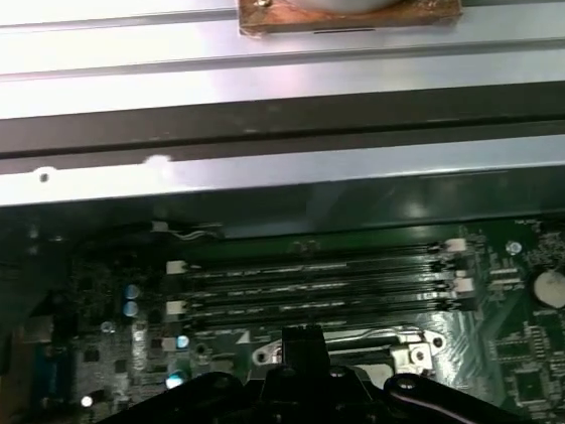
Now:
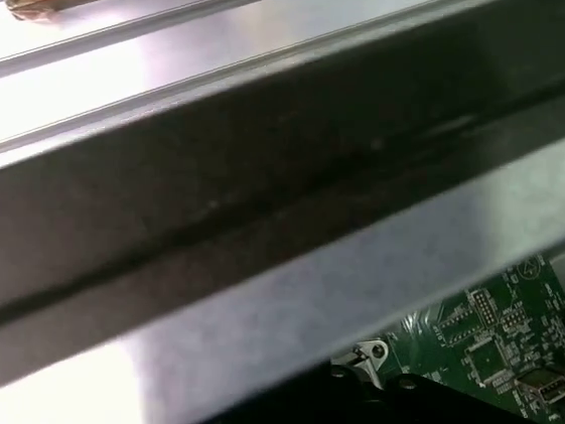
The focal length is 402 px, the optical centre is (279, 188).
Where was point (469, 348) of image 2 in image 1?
[515, 371]
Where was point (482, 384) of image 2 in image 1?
[520, 404]
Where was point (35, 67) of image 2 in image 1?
[242, 68]
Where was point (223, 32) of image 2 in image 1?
[378, 74]
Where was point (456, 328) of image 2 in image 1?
[508, 350]
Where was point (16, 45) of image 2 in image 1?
[234, 50]
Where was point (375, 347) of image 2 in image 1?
[435, 338]
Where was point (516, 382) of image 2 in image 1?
[551, 414]
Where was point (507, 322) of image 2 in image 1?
[555, 362]
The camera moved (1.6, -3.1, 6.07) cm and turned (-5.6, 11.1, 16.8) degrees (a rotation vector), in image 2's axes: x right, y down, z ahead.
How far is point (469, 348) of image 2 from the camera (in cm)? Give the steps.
Match in image 1: (515, 371)
Lens distortion: small
Without the rotation = (515, 371) rotated by (5.6, -11.1, -16.8) degrees = (447, 256)
Disparity in y = 256 - 348 = -92 px
Pixels from centre = 256 - 188 = 68 px
Depth = (focal length × move down - pixels from centre × move ahead) / disparity = (402 × (-3.1) - 68 × 6.07) / (-92) = (-1246.2 - 412.76) / (-92) = -1658.96 / (-92) = 18.0 cm
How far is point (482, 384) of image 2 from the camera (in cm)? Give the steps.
Match in image 1: (520, 404)
Lens distortion: small
Without the rotation = (520, 404) rotated by (5.6, -11.1, -16.8) degrees = (457, 281)
Disparity in y = 281 - 384 = -103 px
Pixels from centre = 281 - 188 = 93 px
Depth = (focal length × move down - pixels from centre × move ahead) / disparity = (402 × (-3.1) - 93 × 6.07) / (-103) = (-1246.2 - 564.51) / (-103) = -1810.71 / (-103) = 17.6 cm
